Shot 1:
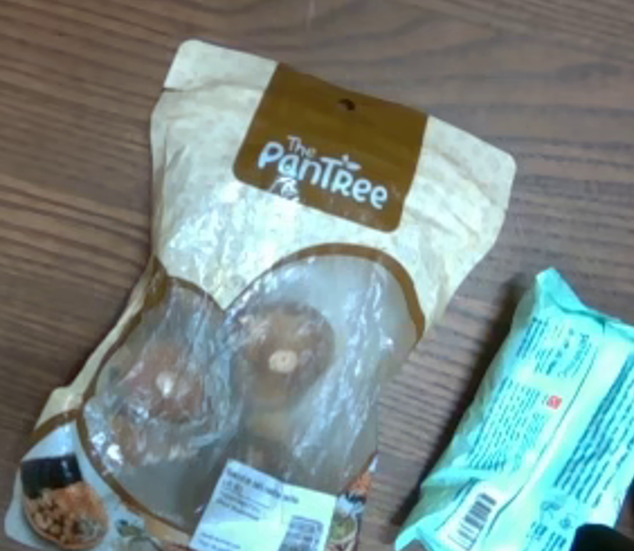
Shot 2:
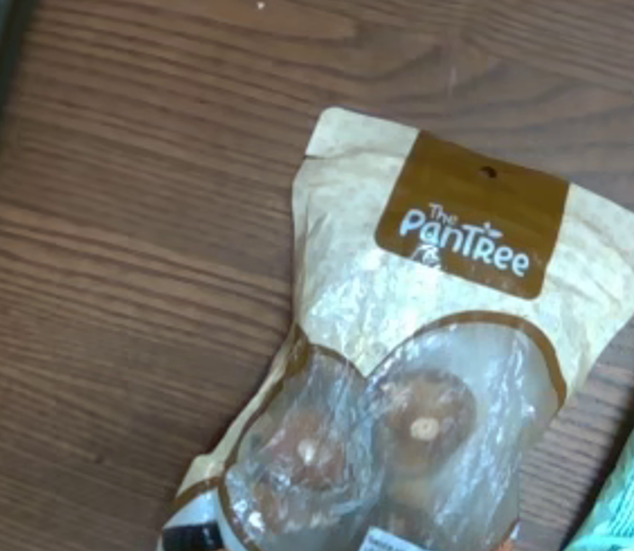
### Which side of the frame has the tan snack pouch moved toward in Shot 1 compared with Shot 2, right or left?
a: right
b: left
b

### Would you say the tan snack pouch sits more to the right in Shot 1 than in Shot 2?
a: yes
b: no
b

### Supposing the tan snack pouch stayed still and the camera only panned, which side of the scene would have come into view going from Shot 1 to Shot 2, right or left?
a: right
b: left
b

